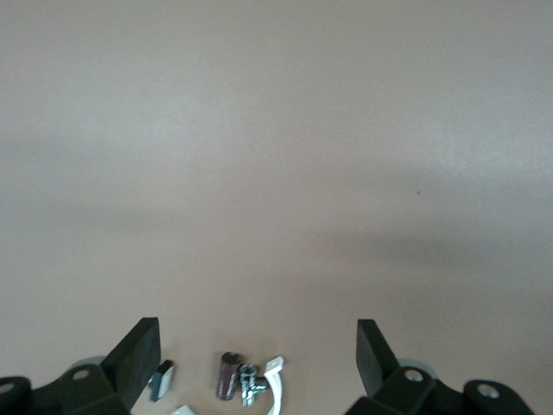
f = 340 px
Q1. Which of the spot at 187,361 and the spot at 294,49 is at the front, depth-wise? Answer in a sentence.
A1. The spot at 294,49 is closest.

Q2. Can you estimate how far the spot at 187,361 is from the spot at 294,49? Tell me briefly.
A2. Straight line: 0.467 metres.

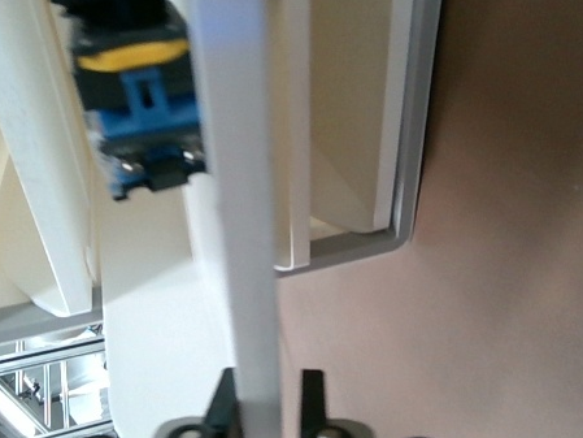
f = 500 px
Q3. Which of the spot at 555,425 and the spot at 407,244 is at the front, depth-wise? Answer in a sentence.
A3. The spot at 555,425 is closest.

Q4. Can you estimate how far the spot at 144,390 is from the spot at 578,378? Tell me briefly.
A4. Straight line: 0.210 metres.

